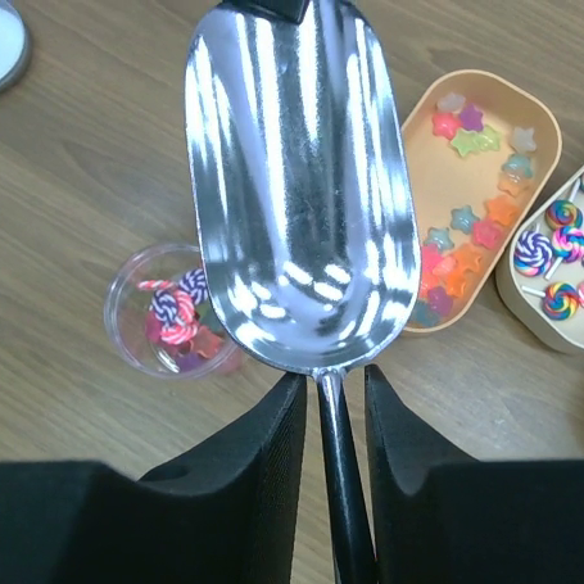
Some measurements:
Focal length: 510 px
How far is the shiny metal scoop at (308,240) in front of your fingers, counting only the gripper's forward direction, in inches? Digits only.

1.0

